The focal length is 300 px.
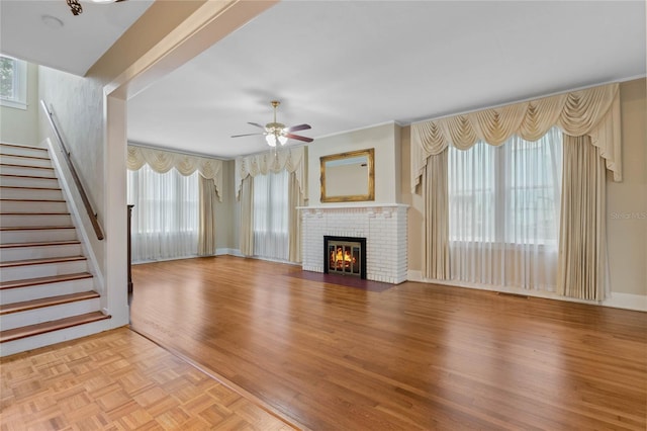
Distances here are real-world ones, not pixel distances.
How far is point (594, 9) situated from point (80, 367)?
4.98 metres

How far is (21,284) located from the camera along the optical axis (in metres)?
2.92

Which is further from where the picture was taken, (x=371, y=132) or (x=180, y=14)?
(x=371, y=132)

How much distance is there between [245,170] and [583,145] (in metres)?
6.94

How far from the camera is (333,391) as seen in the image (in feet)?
6.62

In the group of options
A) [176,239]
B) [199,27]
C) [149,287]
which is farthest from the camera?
[176,239]

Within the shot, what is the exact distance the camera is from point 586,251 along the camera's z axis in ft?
12.5

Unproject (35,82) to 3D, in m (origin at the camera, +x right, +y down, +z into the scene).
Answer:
(-5.61, -2.60, 5.81)

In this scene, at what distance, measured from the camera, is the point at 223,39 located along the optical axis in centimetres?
277

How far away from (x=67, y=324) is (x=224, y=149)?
17.4ft

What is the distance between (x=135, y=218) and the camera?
22.8 feet

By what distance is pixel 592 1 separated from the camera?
2.30 metres

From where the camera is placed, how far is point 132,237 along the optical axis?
6.91 m

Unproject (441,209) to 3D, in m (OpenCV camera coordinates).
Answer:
(1.98, -0.09, 5.01)

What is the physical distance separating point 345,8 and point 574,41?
2.26m

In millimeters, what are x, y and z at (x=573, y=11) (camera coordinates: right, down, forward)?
(2018, -1643, 2400)

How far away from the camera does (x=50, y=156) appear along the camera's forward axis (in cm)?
485

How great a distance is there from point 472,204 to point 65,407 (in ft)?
16.8

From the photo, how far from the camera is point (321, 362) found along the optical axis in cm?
240

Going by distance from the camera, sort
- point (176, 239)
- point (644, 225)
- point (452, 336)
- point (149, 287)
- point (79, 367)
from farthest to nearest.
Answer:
point (176, 239) → point (149, 287) → point (644, 225) → point (452, 336) → point (79, 367)

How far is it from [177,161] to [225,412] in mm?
6987

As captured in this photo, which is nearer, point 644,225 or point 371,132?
point 644,225

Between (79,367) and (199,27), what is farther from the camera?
(79,367)
